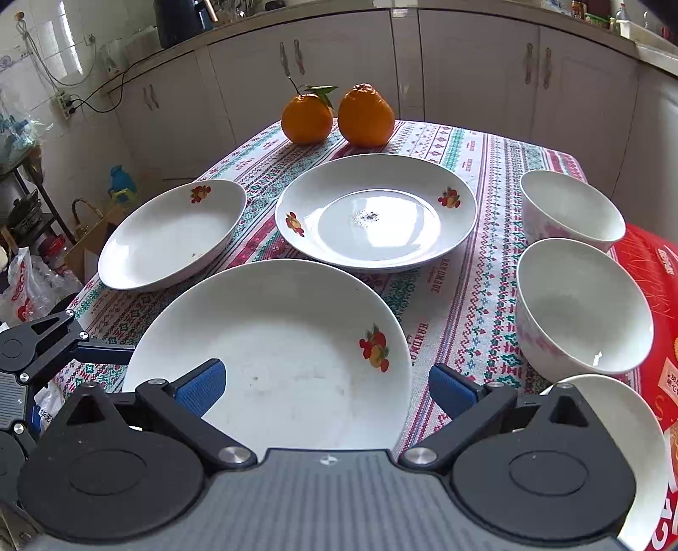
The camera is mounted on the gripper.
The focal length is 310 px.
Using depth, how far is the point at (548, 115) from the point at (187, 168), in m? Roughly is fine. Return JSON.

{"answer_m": 1.68}

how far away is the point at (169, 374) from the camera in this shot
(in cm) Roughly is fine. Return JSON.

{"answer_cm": 20}

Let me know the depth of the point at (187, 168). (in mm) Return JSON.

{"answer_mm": 1511}

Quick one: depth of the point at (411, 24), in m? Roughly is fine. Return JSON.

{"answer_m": 0.68}

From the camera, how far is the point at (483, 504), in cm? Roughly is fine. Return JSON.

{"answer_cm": 4}

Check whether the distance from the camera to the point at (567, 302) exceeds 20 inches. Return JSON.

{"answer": false}

